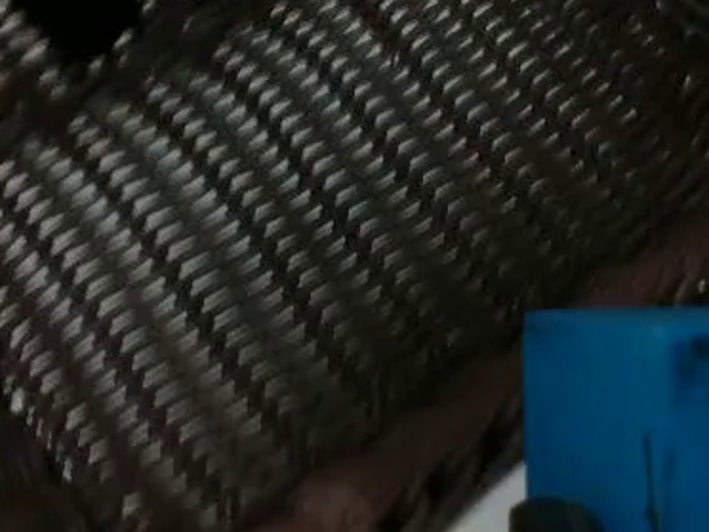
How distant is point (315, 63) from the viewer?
19.22 inches

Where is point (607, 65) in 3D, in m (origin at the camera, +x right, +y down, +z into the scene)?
(0.107, -0.085, 0.490)

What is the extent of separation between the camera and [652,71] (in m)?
0.482

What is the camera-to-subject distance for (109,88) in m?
0.470

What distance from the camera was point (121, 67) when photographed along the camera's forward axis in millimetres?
473

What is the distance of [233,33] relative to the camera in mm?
491

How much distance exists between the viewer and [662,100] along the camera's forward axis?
1.568 ft

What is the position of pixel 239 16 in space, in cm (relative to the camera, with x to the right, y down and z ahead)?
(-4.8, -10.5, 49.0)

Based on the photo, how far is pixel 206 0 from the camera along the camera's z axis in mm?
482

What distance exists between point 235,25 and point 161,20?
32 millimetres

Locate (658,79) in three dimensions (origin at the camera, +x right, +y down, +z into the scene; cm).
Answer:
(12.7, -7.8, 48.0)

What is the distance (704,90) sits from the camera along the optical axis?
18.49 inches

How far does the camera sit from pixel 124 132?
46.5 centimetres
